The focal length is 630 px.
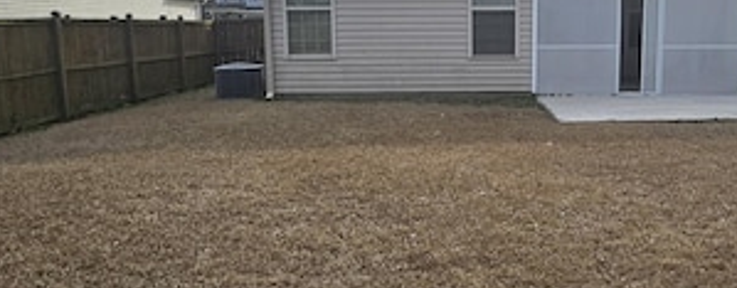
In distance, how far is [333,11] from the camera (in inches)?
432

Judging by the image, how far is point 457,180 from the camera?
5.47 meters

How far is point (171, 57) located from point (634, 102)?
9.20m

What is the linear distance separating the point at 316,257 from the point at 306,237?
364mm

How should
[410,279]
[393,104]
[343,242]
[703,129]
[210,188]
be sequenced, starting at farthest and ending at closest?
[393,104] > [703,129] > [210,188] > [343,242] > [410,279]

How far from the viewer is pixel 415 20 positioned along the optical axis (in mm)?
10826

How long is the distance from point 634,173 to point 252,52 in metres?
13.6

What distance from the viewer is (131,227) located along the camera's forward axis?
4721 millimetres

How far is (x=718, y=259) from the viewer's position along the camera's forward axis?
3.47 meters

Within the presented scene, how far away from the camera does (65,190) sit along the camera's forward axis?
578cm

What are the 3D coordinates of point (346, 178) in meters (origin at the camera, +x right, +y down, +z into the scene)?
(-0.15, 0.29, 5.78)

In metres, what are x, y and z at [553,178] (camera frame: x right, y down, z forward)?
(1.64, 0.31, 5.39)

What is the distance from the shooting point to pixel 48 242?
4516 mm

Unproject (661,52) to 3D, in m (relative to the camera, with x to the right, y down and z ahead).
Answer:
(5.14, -1.57, 10.25)

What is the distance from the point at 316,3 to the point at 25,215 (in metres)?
6.75

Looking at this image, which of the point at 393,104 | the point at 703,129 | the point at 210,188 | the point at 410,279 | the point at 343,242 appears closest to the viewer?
the point at 410,279

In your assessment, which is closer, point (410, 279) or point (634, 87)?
point (410, 279)

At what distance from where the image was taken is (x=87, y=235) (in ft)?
15.1

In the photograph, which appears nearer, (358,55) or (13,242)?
(13,242)

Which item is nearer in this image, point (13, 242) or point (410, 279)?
point (410, 279)

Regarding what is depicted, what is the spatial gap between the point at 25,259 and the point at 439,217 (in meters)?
2.51

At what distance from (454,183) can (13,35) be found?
22.2 ft

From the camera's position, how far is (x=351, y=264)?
3808mm
